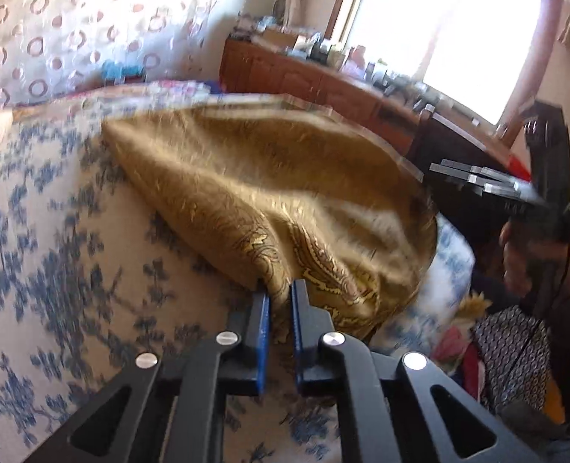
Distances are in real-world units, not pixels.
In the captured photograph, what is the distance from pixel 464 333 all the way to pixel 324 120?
528 millimetres

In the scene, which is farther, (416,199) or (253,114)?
(253,114)

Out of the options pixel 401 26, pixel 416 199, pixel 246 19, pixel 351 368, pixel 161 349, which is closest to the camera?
pixel 351 368

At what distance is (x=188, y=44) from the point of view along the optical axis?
5.132ft

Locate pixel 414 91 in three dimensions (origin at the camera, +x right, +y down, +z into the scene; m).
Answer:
(0.721, -0.767, 1.184)

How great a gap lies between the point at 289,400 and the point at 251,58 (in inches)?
81.37

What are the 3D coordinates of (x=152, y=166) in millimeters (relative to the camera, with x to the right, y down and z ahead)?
(-105, -51, 186)

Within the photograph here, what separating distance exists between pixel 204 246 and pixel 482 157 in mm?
814

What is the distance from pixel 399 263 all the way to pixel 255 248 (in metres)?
0.135

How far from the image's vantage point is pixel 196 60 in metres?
1.718

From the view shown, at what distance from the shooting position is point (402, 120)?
1.126 m

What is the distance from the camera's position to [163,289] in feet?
0.510

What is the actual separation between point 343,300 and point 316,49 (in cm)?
193.6

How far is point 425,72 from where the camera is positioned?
129.9cm

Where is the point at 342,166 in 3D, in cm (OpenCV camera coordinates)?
(6.2, -7.1, 27.6)

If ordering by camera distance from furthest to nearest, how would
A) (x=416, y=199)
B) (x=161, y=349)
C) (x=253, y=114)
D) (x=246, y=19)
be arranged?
(x=246, y=19), (x=253, y=114), (x=416, y=199), (x=161, y=349)

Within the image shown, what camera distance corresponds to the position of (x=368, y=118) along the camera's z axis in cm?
121.4

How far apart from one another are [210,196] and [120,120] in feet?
0.685

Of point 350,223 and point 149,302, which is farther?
point 350,223

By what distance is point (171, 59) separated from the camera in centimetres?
156.7

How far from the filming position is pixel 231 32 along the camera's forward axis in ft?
5.650

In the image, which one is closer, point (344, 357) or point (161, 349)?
point (344, 357)

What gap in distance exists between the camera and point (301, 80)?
141.5 cm
